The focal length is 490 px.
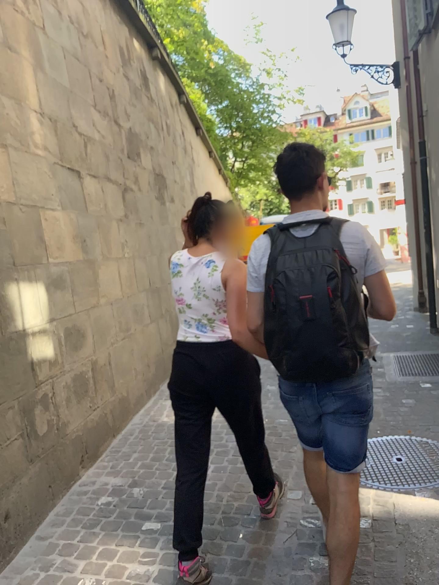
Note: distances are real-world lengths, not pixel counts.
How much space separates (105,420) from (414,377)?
9.10 ft

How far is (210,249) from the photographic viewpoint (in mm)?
2135

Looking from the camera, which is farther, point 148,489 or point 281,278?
point 148,489

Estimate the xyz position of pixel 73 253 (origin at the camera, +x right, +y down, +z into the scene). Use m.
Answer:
(-1.02, -0.26, 3.41)

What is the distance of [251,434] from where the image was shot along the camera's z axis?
2260 millimetres

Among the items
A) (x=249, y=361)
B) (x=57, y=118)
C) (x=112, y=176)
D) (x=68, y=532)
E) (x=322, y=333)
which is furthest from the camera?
(x=112, y=176)

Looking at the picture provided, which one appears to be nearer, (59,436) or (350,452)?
(350,452)

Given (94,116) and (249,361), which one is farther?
(94,116)

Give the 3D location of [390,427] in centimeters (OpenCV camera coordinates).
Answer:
(127, 101, 365)

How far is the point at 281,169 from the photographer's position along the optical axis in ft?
5.93

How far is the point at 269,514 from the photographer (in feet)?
8.23

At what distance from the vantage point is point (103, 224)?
4.07 metres

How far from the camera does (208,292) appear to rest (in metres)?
2.05

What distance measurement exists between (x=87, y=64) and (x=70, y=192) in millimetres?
1498

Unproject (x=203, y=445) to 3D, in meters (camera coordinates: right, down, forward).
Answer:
(-0.07, 0.67, 2.13)

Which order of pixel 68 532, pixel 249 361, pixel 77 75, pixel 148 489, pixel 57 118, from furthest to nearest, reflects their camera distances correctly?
pixel 77 75 → pixel 57 118 → pixel 148 489 → pixel 68 532 → pixel 249 361

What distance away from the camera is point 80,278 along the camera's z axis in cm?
348

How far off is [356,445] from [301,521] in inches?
37.9

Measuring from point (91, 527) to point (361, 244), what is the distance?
200 centimetres

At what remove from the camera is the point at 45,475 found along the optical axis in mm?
2756

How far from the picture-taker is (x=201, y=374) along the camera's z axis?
207 cm

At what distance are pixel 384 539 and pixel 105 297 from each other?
2609 millimetres

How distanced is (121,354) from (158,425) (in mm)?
689
